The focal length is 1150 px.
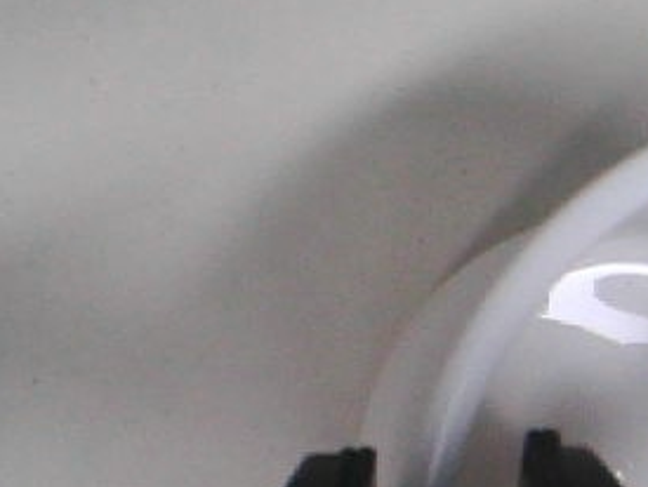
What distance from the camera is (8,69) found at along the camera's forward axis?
0.623 ft

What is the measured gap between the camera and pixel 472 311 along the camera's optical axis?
114 millimetres

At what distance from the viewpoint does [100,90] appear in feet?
0.625

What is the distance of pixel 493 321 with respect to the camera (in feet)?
0.367

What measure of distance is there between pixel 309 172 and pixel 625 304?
5.6cm

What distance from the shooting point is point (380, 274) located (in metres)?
0.191

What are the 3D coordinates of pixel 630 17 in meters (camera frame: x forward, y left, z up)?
(0.197, -0.053, 0.039)

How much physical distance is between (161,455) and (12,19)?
7.3 cm

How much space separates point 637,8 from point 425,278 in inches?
2.37

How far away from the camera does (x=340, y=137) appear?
19.2cm

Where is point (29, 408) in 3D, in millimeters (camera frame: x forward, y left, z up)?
(186, 45, -26)

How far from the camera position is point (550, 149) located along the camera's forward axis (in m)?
0.194

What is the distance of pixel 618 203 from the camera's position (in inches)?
4.46

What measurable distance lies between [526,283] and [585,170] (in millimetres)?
88

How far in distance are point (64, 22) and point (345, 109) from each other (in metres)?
0.046

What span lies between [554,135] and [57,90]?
8.2cm

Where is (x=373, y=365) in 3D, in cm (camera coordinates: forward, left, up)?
(19.0, -0.8, -2.0)

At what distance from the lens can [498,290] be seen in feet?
0.371
